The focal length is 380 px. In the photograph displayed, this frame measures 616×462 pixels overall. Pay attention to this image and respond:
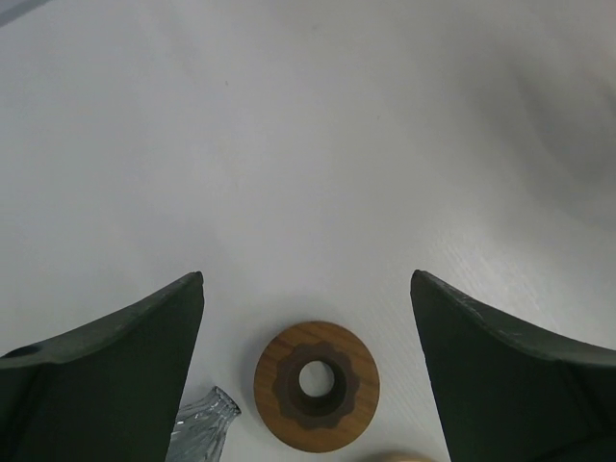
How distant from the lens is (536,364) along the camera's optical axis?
0.067 m

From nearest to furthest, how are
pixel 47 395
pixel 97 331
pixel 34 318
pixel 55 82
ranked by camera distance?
pixel 47 395, pixel 97 331, pixel 34 318, pixel 55 82

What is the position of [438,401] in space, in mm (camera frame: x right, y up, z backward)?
(41, -53, -119)

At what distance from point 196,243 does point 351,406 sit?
0.191 m

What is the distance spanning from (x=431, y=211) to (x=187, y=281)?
26.1 cm

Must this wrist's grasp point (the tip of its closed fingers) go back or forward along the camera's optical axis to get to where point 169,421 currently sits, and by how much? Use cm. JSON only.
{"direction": "back", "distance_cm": 3.7}

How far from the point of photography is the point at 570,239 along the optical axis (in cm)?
33.4

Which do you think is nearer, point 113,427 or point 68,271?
point 113,427

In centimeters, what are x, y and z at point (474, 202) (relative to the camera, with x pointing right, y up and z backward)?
(14.8, 2.9, -34.1)

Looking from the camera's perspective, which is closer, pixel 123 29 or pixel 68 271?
pixel 68 271

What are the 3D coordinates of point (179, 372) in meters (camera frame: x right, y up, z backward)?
(-0.043, -0.044, -0.121)

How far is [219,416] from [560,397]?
0.306 metres

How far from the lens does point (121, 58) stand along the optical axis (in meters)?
0.370

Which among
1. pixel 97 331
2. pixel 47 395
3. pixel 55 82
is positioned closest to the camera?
pixel 47 395

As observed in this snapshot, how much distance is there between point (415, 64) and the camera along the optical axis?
364 millimetres

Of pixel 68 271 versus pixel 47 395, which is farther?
pixel 68 271

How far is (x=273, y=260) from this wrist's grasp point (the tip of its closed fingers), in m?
0.189

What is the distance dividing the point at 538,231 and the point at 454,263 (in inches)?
3.24

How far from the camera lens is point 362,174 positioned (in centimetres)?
34.7

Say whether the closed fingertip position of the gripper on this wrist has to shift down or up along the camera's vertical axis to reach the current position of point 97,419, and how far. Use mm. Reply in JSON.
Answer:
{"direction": "down", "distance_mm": 20}

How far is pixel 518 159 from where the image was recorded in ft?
1.137

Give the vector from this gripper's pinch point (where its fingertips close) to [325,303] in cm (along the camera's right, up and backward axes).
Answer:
(1.5, -4.3, -18.0)

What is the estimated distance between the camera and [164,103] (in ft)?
1.187

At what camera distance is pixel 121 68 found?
36.8cm

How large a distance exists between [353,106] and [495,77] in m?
0.140

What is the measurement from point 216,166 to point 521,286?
29.5 centimetres

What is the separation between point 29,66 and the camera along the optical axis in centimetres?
37.0
